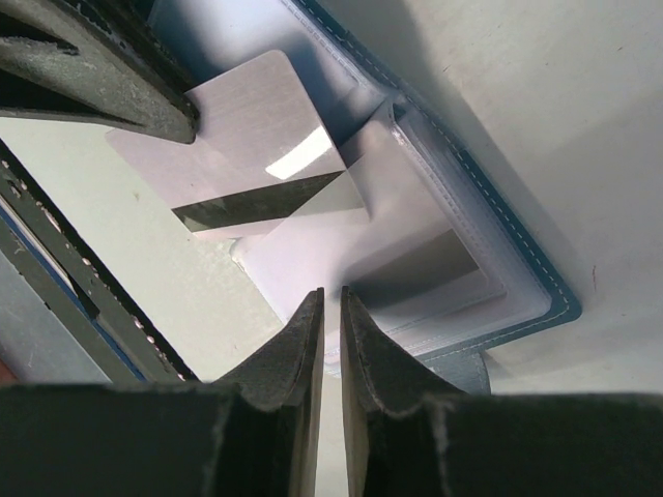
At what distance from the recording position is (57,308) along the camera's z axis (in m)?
0.366

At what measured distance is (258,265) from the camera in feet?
0.556

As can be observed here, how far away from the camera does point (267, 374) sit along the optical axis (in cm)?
7.9

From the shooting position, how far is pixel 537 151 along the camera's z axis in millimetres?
112

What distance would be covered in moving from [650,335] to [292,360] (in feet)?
0.327

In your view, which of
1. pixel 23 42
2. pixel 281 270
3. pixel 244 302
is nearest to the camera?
pixel 23 42

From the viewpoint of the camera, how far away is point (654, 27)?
8.8 centimetres

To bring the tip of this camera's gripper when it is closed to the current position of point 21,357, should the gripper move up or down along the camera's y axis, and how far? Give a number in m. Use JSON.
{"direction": "down", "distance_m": 0.116}

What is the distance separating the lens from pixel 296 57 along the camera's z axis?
0.116m

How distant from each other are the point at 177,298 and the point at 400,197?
178 millimetres

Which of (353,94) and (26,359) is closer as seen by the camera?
(353,94)

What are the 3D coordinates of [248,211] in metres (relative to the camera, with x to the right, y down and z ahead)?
(-0.029, -0.013, 0.156)

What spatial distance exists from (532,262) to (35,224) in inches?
12.84

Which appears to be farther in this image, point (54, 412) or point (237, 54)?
point (237, 54)

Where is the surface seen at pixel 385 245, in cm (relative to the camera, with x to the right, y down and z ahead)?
(1.6, -0.1, 13.1)

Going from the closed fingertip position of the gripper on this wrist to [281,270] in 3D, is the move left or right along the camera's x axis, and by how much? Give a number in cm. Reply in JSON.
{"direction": "left", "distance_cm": 1.8}

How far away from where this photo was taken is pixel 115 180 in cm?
23.0

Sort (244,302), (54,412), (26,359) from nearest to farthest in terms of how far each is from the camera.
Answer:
(54,412), (244,302), (26,359)

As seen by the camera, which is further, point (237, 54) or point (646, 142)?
point (237, 54)

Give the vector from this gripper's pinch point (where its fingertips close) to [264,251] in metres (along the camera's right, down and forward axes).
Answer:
(-0.024, -0.016, 0.014)

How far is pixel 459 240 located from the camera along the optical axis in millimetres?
118

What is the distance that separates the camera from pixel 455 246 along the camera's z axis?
4.70 inches

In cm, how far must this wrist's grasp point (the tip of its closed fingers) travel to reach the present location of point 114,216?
16.0

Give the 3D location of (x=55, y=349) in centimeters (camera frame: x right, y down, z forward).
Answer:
(-26.9, 9.9, 43.5)

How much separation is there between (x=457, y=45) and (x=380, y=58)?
0.070 feet

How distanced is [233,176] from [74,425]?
4.82 inches
